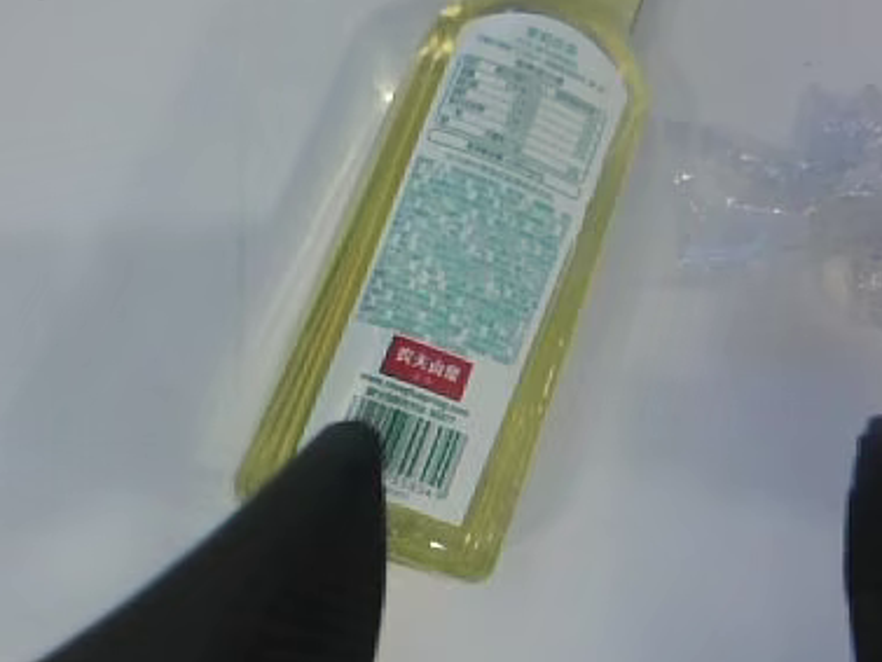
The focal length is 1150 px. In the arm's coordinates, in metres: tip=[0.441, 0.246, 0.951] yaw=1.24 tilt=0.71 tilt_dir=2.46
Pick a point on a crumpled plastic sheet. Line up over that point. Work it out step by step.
Crumpled plastic sheet: pixel (831, 176)
Where the gripper would land: (434, 537)
Error right in the image ≈ 0.126 m
Error up in the image ≈ 0.108 m
Image right, in the arm's axes = (cos(yaw), sin(yaw)) = (cos(1.24), sin(1.24)) = (0.325, 0.946)
Image up, in the arm's axes = (-sin(yaw), cos(yaw)) = (-0.946, 0.325)
Move = error right × image right + error up × image up = 0.126 × (0.325, 0.946) + 0.108 × (-0.946, 0.325) = (-0.061, 0.154) m
Target = tip + move = (0.441, 0.246) + (-0.061, 0.154) = (0.380, 0.400) m
Distance to move = √((-0.061)² + 0.154²) = 0.166 m
Already lined up (within 0.02 m)? 0.166 ≥ 0.02, so no
